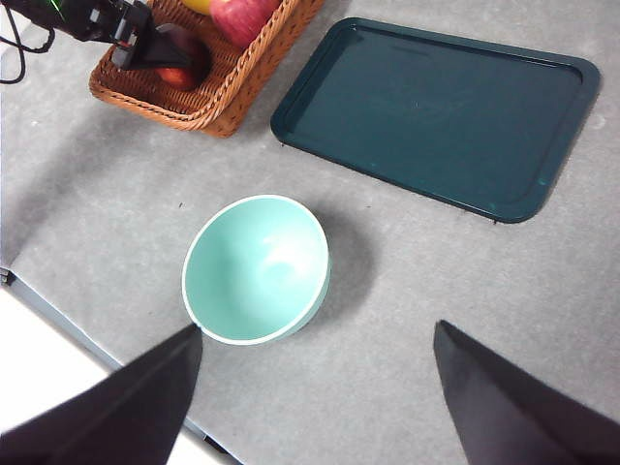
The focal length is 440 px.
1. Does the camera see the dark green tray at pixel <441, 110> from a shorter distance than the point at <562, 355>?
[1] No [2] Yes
[1] No
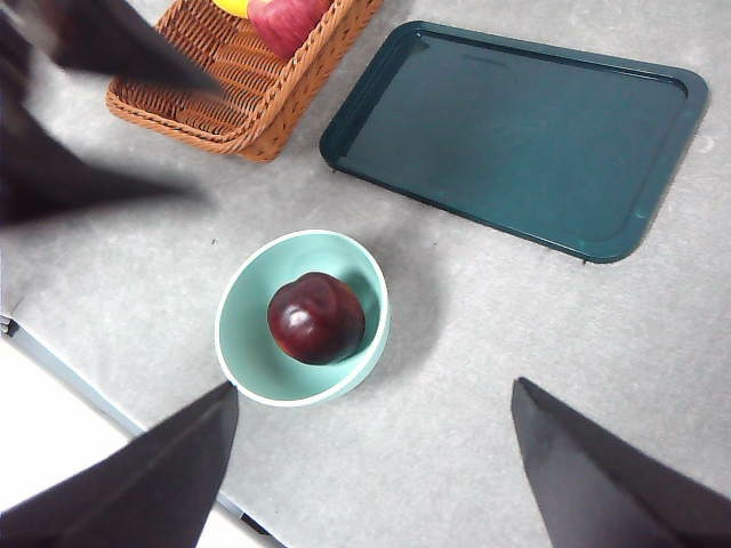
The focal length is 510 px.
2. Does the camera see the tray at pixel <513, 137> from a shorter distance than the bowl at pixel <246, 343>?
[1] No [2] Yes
[1] No
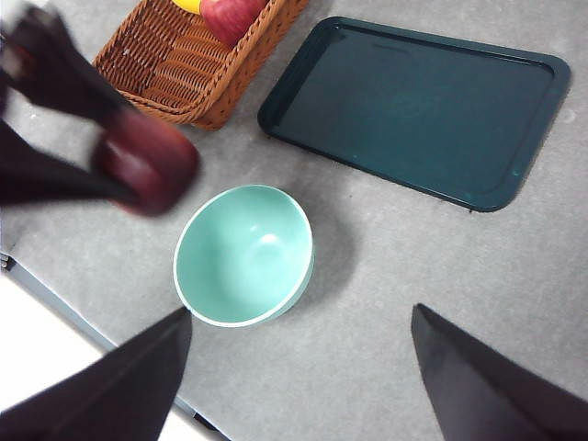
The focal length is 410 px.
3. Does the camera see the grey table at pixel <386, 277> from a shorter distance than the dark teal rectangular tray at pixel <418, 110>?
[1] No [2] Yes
[2] Yes
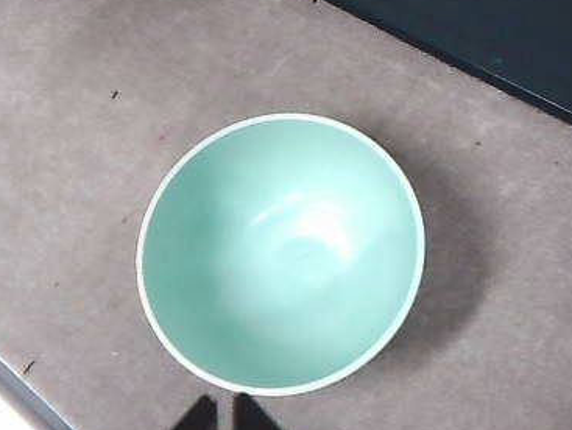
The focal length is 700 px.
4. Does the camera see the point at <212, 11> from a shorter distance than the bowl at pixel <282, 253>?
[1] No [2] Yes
[1] No
